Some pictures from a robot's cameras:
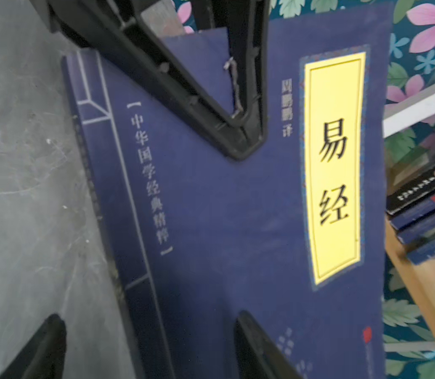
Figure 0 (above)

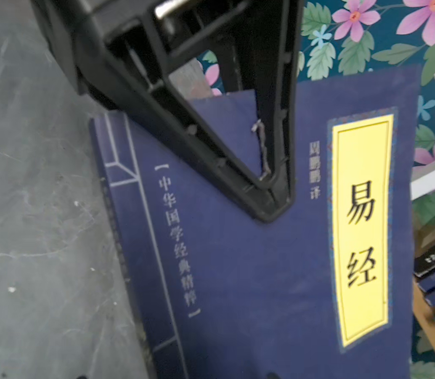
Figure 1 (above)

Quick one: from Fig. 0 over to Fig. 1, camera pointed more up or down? up
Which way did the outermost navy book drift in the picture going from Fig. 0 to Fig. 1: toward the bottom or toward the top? toward the bottom
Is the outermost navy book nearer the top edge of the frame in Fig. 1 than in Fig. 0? no
